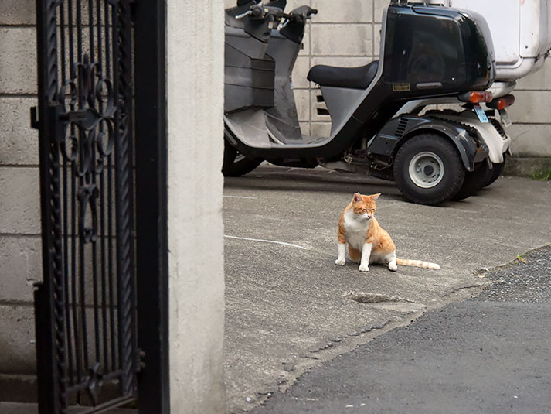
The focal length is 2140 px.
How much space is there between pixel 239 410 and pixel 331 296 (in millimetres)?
4122

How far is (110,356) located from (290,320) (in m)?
3.58

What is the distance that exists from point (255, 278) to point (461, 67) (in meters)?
5.87

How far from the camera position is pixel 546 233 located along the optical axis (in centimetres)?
1823

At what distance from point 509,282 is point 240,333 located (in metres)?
3.75

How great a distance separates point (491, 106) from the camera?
20519 mm

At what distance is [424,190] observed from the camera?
64.4ft

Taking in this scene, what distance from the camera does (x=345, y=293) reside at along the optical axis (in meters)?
13.6

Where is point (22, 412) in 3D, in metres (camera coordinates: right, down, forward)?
(-1.05, 0.85, 8.91)

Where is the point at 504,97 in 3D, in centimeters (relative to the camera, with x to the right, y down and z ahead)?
(225, -107, 2105)

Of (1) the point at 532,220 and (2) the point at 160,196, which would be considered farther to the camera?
(1) the point at 532,220

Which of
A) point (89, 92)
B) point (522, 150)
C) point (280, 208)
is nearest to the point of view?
point (89, 92)

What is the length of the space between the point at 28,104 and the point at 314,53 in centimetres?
1598

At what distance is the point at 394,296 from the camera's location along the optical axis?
13.7 m

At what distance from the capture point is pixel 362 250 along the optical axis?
48.8ft

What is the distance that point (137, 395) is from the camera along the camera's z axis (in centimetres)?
818

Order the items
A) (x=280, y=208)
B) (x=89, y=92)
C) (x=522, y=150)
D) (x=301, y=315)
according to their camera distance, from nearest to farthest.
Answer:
(x=89, y=92) → (x=301, y=315) → (x=280, y=208) → (x=522, y=150)

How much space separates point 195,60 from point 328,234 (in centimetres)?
883

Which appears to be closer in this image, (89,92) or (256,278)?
(89,92)

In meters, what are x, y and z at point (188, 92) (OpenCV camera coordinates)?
(-0.33, -0.43, 8.12)

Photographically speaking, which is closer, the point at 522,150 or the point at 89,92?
the point at 89,92

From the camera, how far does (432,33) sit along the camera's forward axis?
1923 cm

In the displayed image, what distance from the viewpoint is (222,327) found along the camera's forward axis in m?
8.78
